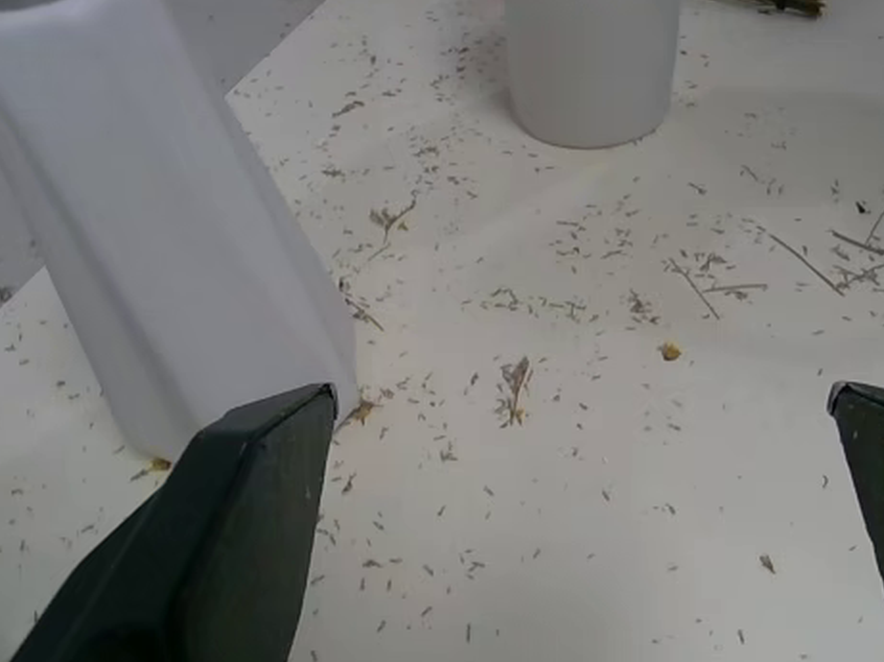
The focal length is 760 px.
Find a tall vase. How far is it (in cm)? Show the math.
Location: (206, 306)
Edge pixels: (38, 245), (250, 146)
Apparent size = √((250 − 38)² + (245 − 146)²) = 234 px
Physical size ≈ 5.4 cm
Distance from the camera = focal length × physical size / apparent size = 760 × 5.4 / 234 = 17.5 cm
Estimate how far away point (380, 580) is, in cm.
21.3
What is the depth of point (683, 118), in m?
0.349
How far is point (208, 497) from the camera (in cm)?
7.1
